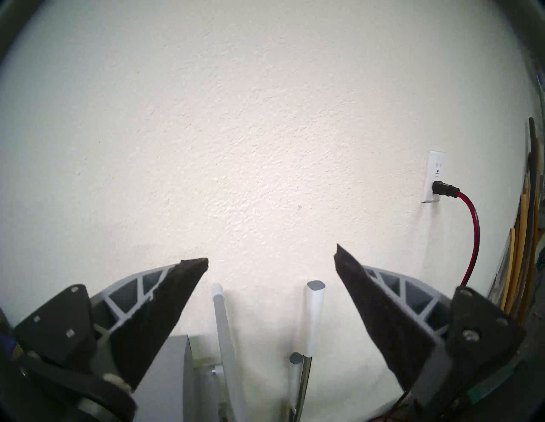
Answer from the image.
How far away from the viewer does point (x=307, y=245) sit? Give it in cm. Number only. 36.1
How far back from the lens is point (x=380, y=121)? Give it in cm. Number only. 34.7
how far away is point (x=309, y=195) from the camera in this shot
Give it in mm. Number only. 340
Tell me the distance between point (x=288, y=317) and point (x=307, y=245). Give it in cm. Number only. 15.2
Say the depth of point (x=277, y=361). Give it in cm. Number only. 41.0
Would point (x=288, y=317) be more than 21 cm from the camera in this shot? yep
